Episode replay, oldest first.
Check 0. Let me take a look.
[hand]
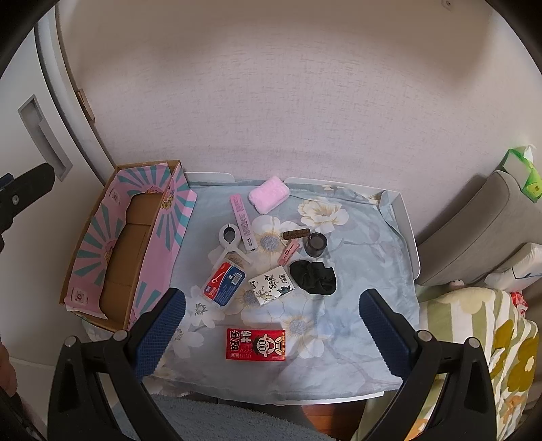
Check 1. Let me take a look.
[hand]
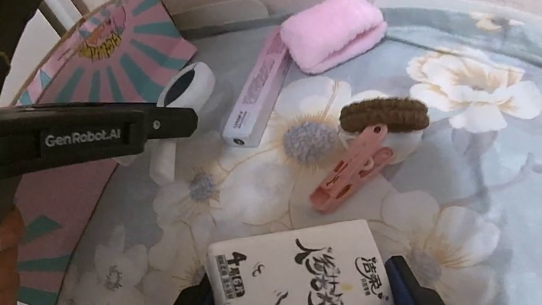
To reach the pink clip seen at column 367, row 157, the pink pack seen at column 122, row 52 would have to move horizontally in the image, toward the right.
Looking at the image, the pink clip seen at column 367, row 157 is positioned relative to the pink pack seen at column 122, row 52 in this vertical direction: down.
